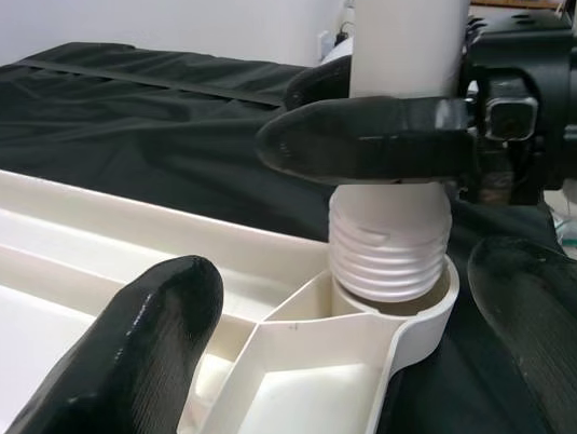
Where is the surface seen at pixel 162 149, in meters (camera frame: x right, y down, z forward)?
(-0.106, -0.057, 0.373)

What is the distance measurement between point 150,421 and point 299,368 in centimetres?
12.8

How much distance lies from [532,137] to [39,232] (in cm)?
27.5

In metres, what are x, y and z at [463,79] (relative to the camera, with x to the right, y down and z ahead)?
(0.054, -0.042, 0.130)

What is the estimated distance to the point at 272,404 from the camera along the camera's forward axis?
180 millimetres

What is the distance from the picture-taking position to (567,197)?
0.14 metres

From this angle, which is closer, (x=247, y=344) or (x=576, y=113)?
(x=576, y=113)

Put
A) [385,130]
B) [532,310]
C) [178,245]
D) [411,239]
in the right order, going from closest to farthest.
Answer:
1. [532,310]
2. [385,130]
3. [411,239]
4. [178,245]

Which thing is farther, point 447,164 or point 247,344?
point 247,344

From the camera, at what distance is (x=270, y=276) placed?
232 millimetres

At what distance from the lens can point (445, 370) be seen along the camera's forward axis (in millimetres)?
204

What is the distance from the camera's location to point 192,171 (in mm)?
347

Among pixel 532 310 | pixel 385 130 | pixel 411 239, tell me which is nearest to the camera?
pixel 532 310

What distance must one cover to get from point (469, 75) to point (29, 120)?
0.43 meters

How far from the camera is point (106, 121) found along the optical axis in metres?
0.42

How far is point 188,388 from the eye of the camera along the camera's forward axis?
86 mm

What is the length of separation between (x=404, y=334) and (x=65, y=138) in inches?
13.63

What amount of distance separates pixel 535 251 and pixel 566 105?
0.197 feet

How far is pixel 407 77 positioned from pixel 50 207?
0.796 ft

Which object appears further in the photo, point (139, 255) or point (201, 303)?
point (139, 255)

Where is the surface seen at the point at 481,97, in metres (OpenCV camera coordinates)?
(0.055, -0.034, 0.121)

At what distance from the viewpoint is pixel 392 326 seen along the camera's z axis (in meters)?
0.18

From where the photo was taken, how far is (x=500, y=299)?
87mm
